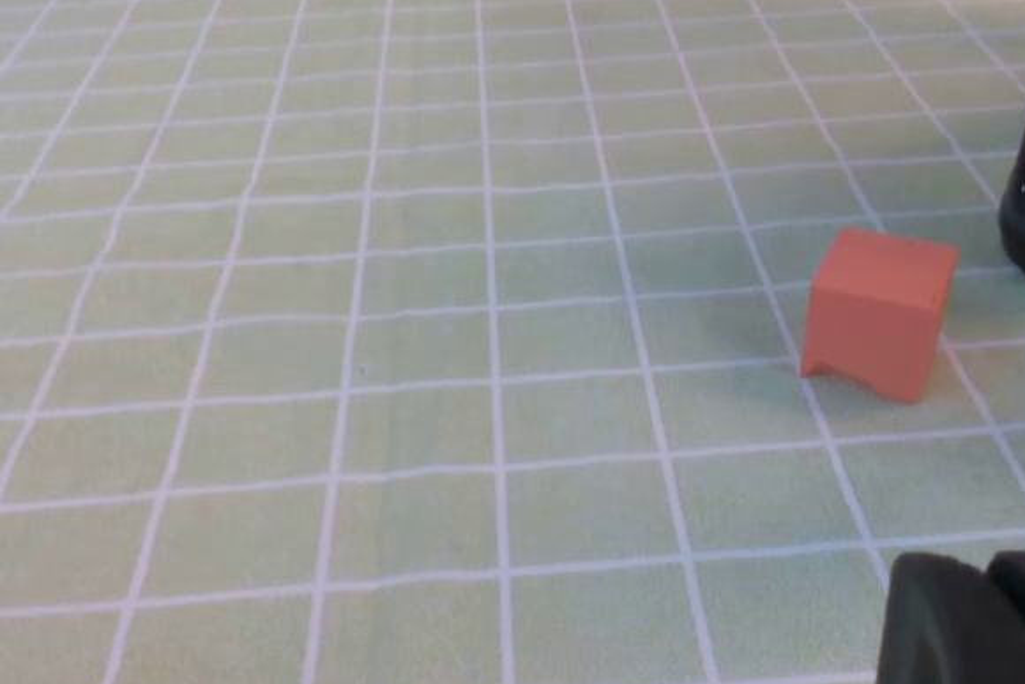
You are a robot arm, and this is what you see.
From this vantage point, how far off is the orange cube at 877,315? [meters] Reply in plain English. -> Roughly 0.305 meters from the viewpoint.
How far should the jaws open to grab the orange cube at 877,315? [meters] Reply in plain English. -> About 0.037 meters, judging by the image.
